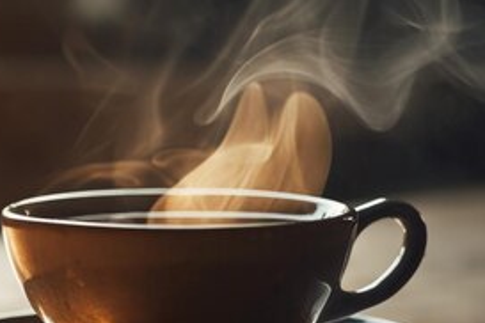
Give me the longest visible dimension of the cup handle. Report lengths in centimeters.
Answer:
It's 3.9 centimetres long.
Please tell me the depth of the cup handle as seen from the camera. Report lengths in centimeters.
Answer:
About 58.8 centimetres from the camera.
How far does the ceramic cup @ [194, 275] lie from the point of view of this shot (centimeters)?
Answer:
Around 53.3 centimetres.
